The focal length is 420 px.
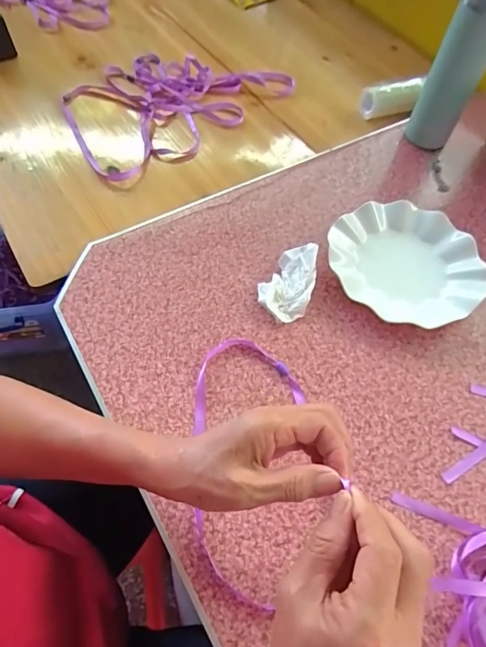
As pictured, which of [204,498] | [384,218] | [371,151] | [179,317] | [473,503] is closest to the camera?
[204,498]

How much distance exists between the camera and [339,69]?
2.540ft

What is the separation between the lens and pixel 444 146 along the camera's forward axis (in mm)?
635

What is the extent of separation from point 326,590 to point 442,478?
210 mm

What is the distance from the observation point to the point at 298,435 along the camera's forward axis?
11.13 inches

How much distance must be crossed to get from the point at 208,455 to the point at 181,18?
93.2cm

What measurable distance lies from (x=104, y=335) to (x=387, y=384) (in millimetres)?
308

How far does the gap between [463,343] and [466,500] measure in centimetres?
16.9

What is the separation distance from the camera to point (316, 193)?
1.891 ft

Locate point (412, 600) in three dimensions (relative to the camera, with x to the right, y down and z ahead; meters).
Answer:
(0.091, 0.149, 0.224)

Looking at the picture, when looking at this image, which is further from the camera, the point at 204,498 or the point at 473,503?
the point at 473,503

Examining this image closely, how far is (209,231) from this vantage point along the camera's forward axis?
1.744 feet

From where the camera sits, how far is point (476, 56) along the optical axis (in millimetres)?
527

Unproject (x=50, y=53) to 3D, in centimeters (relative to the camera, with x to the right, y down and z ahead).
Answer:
(-36.5, -51.2, 78.6)

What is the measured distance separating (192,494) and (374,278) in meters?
0.343

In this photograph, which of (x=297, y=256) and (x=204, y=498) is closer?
(x=204, y=498)

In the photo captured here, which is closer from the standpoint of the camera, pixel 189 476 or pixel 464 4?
pixel 189 476

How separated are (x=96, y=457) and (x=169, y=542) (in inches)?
4.26

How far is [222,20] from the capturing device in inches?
34.58

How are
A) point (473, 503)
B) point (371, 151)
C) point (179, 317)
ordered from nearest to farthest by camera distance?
1. point (473, 503)
2. point (179, 317)
3. point (371, 151)

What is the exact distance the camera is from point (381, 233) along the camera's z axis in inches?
21.06

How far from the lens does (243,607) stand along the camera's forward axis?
13.16 inches

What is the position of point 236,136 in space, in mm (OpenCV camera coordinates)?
(-10, -315, 699)
